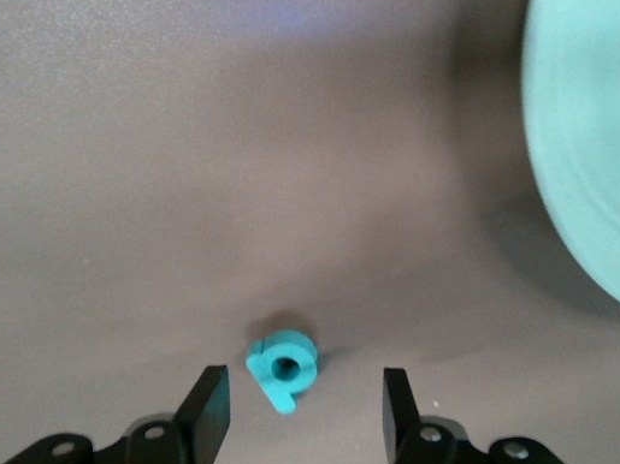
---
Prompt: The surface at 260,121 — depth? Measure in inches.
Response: 5.8

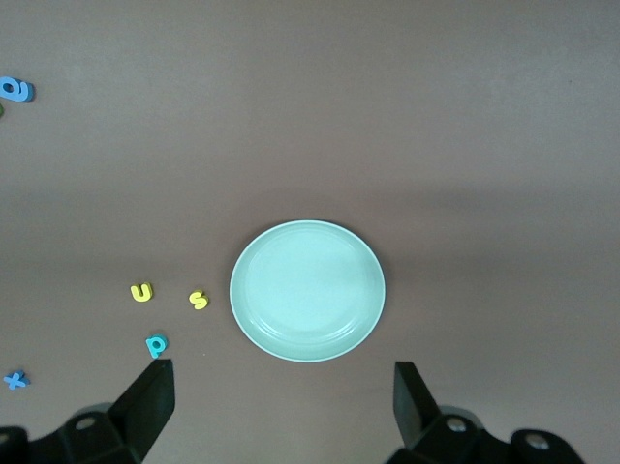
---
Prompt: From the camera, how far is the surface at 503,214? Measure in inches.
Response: 18.5

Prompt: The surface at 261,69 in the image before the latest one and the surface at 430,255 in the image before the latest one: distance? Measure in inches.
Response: 3.3

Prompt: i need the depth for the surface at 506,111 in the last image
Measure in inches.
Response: 17.1

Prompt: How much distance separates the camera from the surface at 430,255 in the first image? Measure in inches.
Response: 6.4

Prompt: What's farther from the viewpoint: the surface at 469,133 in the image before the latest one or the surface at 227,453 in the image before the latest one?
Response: surface at 227,453 in the image before the latest one

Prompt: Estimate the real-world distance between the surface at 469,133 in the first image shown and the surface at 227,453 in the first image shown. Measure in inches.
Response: 6.5

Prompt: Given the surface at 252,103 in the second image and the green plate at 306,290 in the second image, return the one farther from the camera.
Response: green plate at 306,290 in the second image

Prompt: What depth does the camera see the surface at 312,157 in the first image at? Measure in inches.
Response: 5.9

